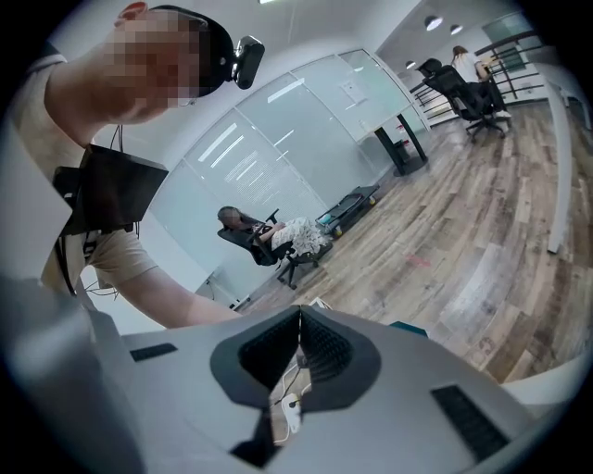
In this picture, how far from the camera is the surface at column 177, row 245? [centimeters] 200.8 centimeters
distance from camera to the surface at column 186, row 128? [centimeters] 155.3 centimeters
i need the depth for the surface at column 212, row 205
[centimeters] 193.7 centimeters
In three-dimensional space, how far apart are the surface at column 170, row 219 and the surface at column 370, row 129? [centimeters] 331.3 centimeters
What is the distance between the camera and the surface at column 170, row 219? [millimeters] 1880 millimeters
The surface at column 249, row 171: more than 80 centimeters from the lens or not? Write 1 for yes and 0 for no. 1
